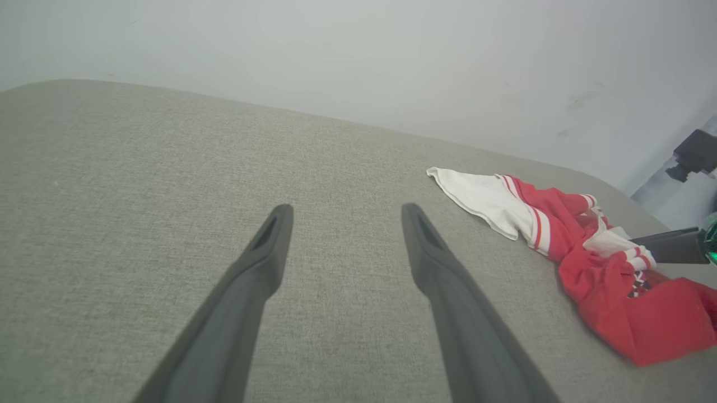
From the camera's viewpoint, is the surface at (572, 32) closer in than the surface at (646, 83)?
Yes
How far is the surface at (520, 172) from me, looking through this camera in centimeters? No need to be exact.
Somewhere near 45 centimeters.
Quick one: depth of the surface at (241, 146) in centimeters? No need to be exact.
30 centimeters, roughly.
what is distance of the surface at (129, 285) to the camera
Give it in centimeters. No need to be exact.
Looks like 16 centimeters.
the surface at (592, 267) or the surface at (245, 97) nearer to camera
Looks like the surface at (592, 267).
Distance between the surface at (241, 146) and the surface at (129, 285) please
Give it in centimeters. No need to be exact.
Around 18 centimeters, point to point.
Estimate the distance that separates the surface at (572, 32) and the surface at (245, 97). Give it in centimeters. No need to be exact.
It comes to 76 centimeters.
